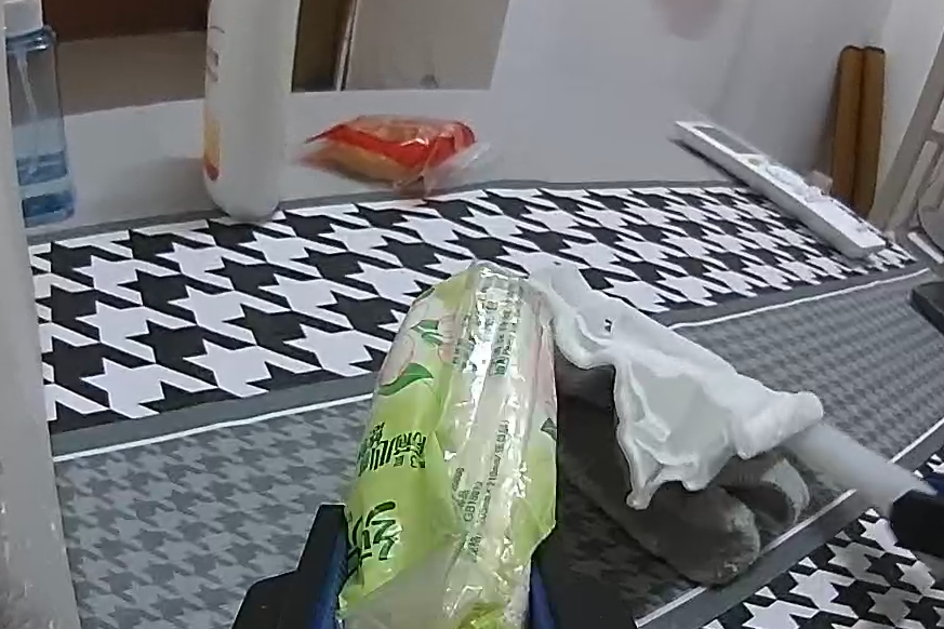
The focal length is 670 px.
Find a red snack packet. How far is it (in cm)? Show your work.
Position in the image: (399, 152)
Edges: (309, 147), (470, 156)
Apparent size = √((470 - 309)² + (156 - 147)²) = 161 px
Real size ≈ 8.6 cm
Distance from the camera = focal length · real size / apparent size = 670 · 8.6 / 161 = 35.8 cm
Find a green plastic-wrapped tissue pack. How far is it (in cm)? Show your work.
Position in the image: (453, 494)
Edges: (347, 515), (550, 531)
Apparent size = √((550 - 347)² + (531 - 515)²) = 204 px
Real size ≈ 3.2 cm
Distance from the camera = focal length · real size / apparent size = 670 · 3.2 / 204 = 10.5 cm
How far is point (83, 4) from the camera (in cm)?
285.7
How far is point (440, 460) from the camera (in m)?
0.103
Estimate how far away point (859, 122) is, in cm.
187.3
